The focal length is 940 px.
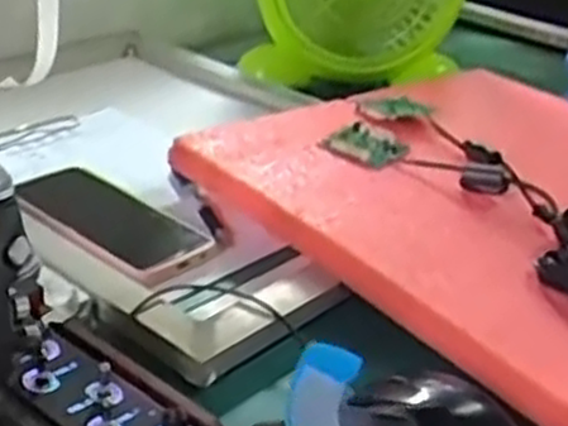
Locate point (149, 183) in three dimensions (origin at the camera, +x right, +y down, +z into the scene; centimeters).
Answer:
(-11.9, -2.6, 82.5)

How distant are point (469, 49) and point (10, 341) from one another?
3.206 feet

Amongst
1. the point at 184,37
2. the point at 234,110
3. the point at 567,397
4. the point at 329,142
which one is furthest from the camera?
the point at 184,37

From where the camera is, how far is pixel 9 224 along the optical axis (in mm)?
439

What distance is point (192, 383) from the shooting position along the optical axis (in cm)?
58.2

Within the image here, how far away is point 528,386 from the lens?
58.1 centimetres

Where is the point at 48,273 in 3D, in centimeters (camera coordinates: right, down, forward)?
(-16.0, 4.1, 62.5)

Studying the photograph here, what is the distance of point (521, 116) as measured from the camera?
1.04 m

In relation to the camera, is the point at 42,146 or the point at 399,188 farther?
the point at 42,146

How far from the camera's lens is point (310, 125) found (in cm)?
83.3

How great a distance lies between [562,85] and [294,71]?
0.31 m

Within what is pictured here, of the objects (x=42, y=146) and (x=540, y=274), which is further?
(x=42, y=146)

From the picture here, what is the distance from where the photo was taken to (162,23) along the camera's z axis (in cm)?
125.1

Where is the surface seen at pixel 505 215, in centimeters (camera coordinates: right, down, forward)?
(16.8, 0.2, 74.8)

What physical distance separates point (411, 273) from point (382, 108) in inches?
10.29

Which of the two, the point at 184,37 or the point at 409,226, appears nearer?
the point at 409,226

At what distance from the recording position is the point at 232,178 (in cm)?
72.8

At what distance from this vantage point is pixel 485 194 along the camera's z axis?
2.498ft

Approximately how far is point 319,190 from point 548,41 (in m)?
0.69

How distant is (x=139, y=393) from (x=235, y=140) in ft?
1.14

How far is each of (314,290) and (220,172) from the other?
128mm

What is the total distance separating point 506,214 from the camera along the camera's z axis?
2.456 feet

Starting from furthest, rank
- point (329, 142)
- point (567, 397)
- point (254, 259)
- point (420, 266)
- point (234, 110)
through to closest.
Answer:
point (234, 110) → point (329, 142) → point (254, 259) → point (420, 266) → point (567, 397)
